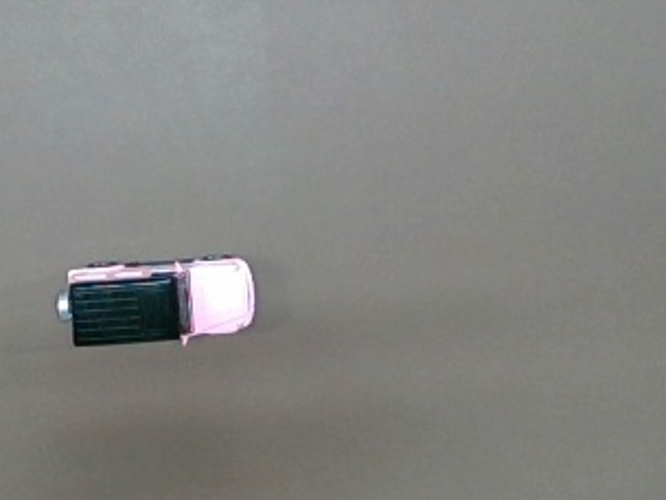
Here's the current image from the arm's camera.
From the lens, the surface at (x=277, y=345) is about 24.1 inches away.
Between the surface at (x=369, y=104) and the pink jeep toy located at (x=163, y=303), the distance is 7.8 inches.
As far as I can tell, the pink jeep toy located at (x=163, y=303) is 21.8 inches from the camera.
